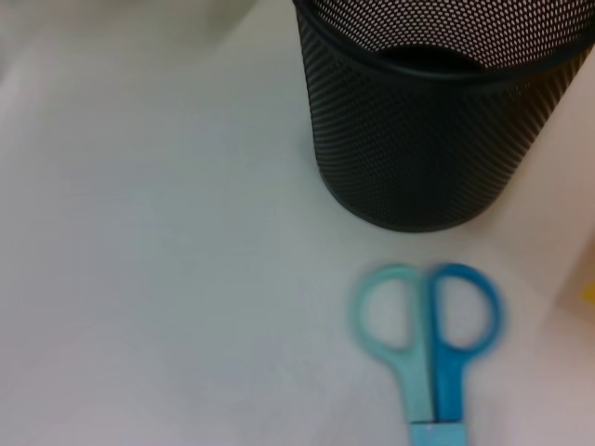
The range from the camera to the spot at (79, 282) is 0.22 metres.
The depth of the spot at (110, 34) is 0.26 metres.
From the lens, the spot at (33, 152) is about 0.24 metres away.
